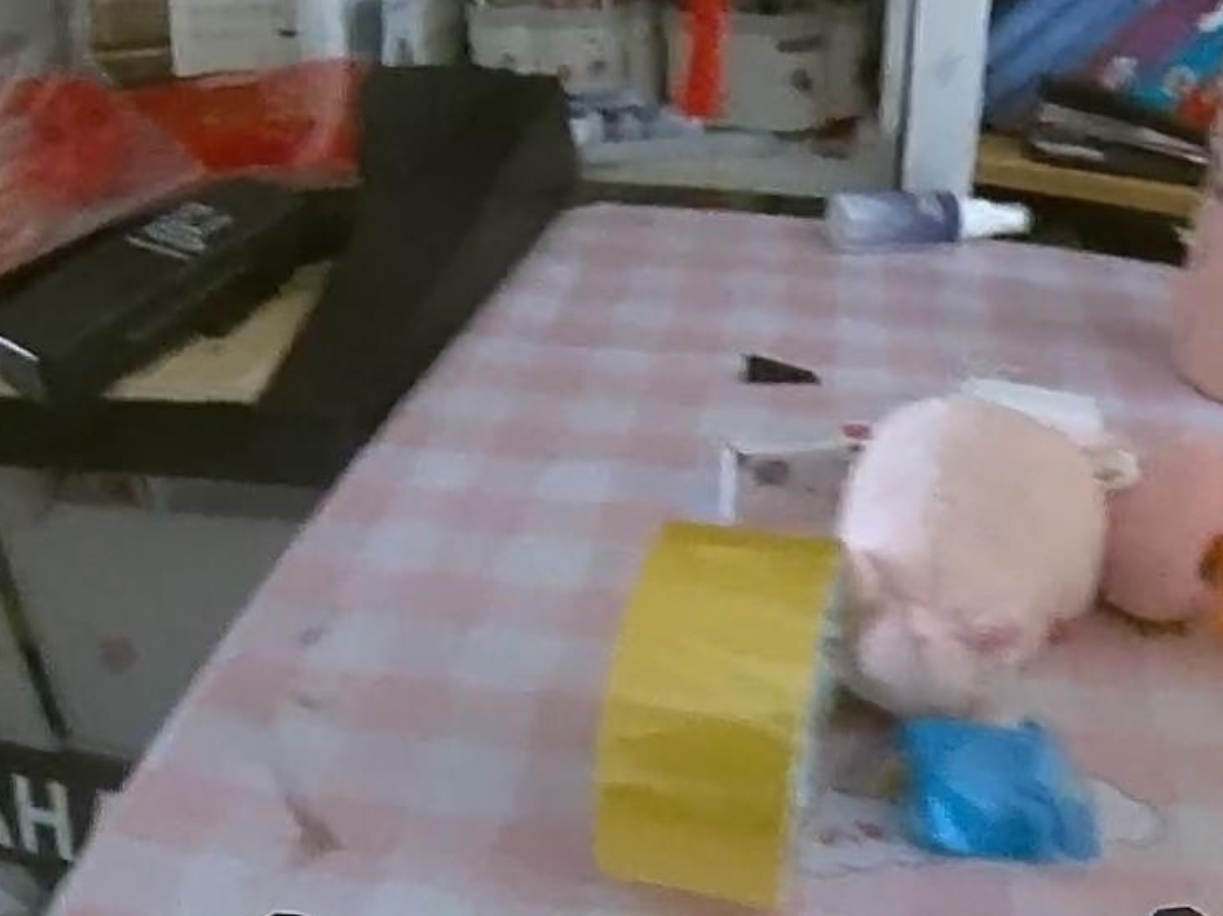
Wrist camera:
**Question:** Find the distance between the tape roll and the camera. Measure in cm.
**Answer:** approximately 25.5 centimeters

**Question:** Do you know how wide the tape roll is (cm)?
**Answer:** approximately 4.5 centimeters

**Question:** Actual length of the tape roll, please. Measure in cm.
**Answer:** approximately 8.2 centimeters

